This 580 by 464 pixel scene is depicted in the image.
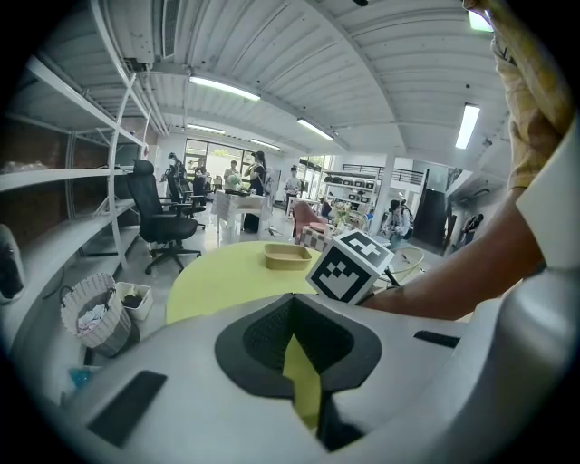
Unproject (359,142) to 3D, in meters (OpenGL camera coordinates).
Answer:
(2.145, 2.828, -3.703)

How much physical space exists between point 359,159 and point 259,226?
5.22 metres

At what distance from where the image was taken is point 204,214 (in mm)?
3311

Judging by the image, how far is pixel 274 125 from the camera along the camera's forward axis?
368.4 centimetres

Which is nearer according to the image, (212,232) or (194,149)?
(212,232)

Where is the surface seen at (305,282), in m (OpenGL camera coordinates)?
(0.042, -0.161, -0.409)

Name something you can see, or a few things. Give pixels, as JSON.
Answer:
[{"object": "office chair", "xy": [159, 227]}]

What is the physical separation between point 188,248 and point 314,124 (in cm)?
351.0

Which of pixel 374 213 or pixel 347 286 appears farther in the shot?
pixel 374 213

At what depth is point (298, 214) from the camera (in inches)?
69.80

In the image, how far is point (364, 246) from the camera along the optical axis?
5.97 inches

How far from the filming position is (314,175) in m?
5.02

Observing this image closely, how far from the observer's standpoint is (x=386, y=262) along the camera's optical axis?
135 millimetres

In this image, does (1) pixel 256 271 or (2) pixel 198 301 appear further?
(1) pixel 256 271

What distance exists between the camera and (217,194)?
2.13 m

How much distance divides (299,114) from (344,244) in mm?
3753

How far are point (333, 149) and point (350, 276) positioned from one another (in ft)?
17.77

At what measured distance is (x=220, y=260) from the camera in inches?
16.35
